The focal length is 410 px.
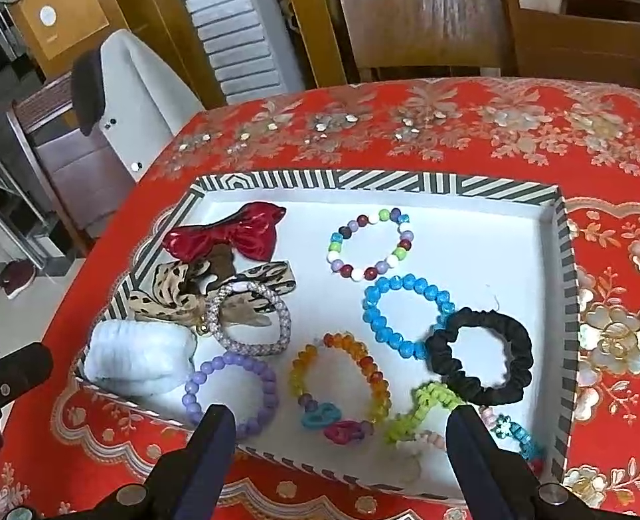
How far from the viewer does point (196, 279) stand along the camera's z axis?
0.30 m

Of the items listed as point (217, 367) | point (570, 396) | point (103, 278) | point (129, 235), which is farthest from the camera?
point (129, 235)

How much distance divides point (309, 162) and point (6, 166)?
2070 mm

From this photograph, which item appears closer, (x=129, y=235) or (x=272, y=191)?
(x=272, y=191)

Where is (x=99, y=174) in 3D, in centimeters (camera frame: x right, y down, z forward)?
(-52.5, -21.7, 86.9)

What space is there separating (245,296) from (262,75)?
36.34 inches

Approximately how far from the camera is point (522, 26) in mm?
644

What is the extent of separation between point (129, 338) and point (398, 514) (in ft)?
0.70

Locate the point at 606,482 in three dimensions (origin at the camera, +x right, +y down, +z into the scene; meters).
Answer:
(0.158, 0.118, 0.159)

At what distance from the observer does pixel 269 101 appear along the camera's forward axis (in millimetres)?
566

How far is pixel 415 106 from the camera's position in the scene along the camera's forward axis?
45.5 cm

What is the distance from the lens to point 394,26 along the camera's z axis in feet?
2.64

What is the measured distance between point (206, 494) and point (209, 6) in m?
1.10

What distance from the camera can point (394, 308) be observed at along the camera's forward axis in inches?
10.70

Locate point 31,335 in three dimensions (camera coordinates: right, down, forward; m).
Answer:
(-1.385, 0.313, 1.584)

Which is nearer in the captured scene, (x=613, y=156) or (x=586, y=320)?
(x=586, y=320)

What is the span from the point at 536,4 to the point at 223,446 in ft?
3.15

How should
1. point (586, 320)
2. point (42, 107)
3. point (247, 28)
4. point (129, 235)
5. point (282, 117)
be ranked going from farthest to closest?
point (247, 28) > point (42, 107) > point (282, 117) > point (129, 235) > point (586, 320)

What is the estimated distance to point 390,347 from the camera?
0.825ft

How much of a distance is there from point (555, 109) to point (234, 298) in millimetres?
409

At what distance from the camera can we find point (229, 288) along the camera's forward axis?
11.32 inches

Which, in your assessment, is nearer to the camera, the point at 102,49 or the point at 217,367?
the point at 217,367

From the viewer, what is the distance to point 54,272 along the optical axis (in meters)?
1.85
